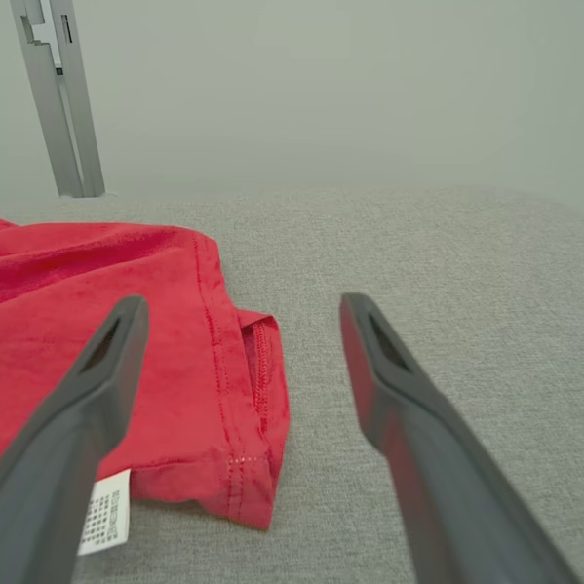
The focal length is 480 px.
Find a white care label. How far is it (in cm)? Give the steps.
Location: (106, 526)
Endpoints: (102, 548), (119, 472)
Span in pixels = √((119 - 102)² + (548 - 472)²) = 78 px
Actual span ≈ 2.8 cm
Distance from the camera = focal length × actual span / span in pixels = 480 × 2.8 / 78 = 17.2 cm
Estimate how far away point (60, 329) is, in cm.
24.6
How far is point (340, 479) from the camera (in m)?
0.212
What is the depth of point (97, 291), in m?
0.268
